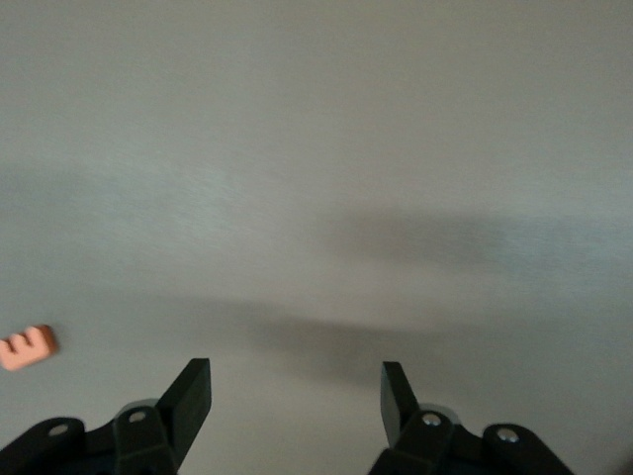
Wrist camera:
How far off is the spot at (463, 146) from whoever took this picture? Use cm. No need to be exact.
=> I'd say 23 cm.
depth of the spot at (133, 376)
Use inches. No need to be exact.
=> It's 10 in away.
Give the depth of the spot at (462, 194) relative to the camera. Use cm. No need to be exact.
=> 23 cm.
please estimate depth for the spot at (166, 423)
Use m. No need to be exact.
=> Depth: 0.12 m.
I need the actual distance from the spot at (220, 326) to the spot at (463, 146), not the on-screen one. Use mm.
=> 187 mm or so.
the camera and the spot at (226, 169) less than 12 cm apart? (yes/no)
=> No.
